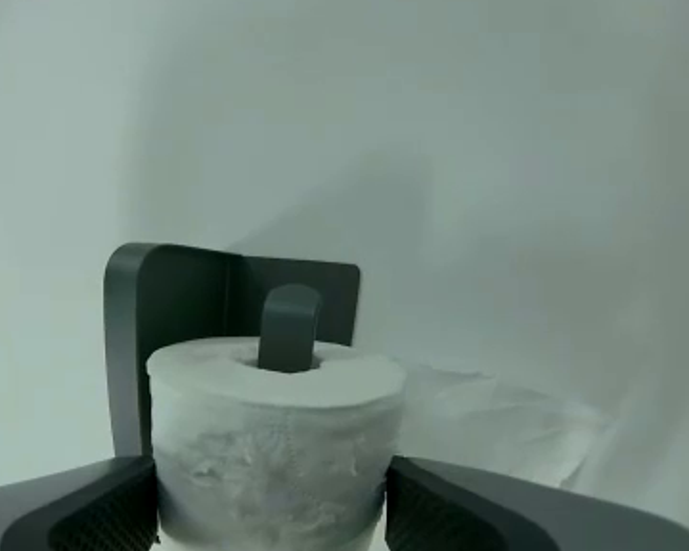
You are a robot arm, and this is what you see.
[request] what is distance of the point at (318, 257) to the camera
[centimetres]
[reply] 16.7 centimetres.
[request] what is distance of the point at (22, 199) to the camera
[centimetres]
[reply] 17.8 centimetres.
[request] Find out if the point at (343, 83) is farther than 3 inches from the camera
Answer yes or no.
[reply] Yes.
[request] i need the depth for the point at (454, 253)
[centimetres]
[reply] 16.0 centimetres.
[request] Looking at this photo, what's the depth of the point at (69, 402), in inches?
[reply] 7.1 inches.
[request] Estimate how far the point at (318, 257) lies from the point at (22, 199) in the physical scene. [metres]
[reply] 0.313 metres.
